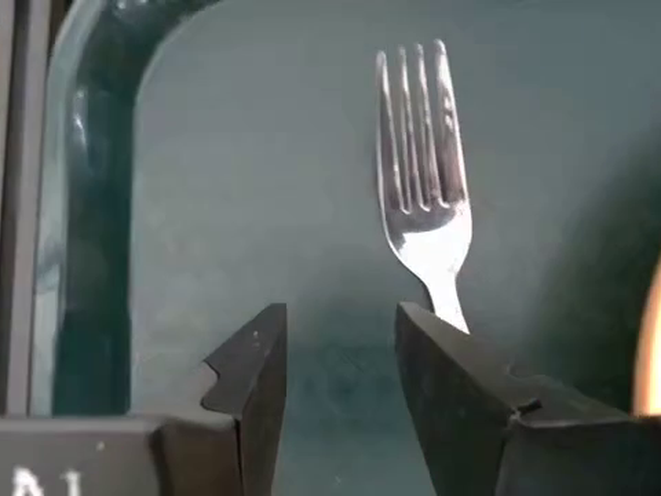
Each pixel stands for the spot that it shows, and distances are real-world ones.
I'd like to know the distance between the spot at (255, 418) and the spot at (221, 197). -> roughly 10.4 centimetres
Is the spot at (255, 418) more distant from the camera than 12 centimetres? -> no
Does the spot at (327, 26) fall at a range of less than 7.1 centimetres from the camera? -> no
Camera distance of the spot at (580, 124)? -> roughly 15.8 centimetres
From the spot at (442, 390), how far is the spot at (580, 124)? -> roughly 12.3 centimetres
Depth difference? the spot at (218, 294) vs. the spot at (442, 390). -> roughly 7.4 centimetres
